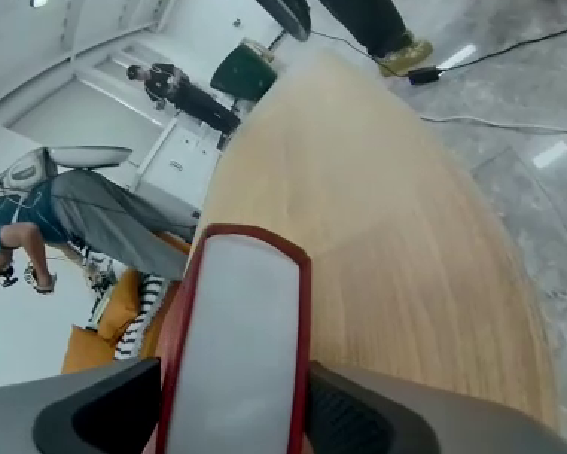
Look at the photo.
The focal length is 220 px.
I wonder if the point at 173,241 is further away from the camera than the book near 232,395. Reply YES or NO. YES
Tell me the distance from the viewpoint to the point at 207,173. 213.5 cm
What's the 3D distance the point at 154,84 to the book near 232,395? 337.0 cm
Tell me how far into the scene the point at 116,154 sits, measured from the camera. 82.8 cm
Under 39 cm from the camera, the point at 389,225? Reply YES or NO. YES
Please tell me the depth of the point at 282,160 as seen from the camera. 35.5 cm
